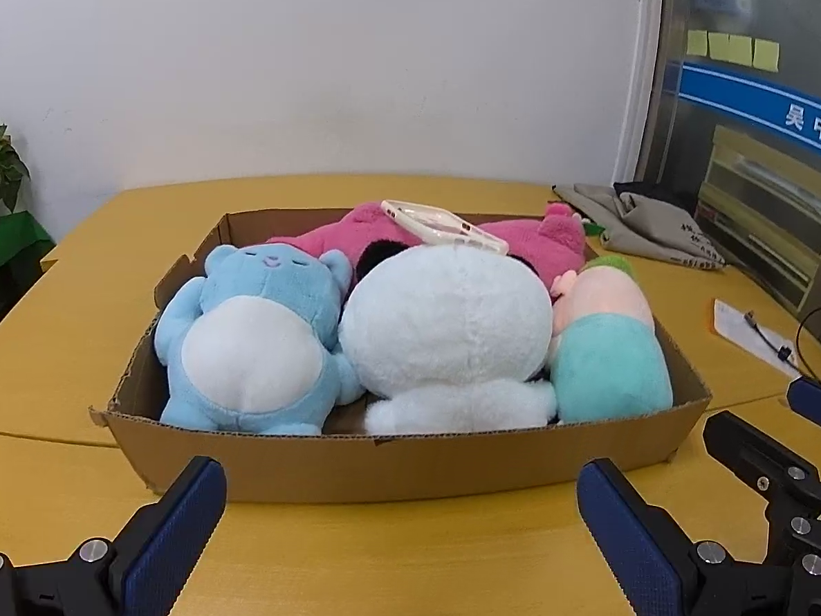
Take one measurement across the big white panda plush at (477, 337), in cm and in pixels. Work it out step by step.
True size ≈ 15.0 cm
Edges: (341, 343), (551, 334)
Size in the image = sqrt((551 - 341)^2 + (343 - 334)^2) = 210 px
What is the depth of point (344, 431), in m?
0.321
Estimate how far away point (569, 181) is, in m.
1.012
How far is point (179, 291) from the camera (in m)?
0.317
